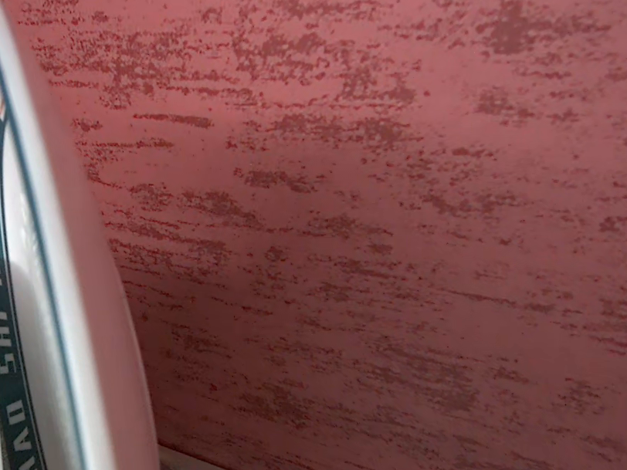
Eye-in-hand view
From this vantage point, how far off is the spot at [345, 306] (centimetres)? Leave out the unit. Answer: 42.3
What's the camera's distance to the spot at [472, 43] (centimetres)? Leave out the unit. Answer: 31.4
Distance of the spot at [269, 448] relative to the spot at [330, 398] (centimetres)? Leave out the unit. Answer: 11.1
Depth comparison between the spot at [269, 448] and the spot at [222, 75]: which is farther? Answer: spot at [269, 448]
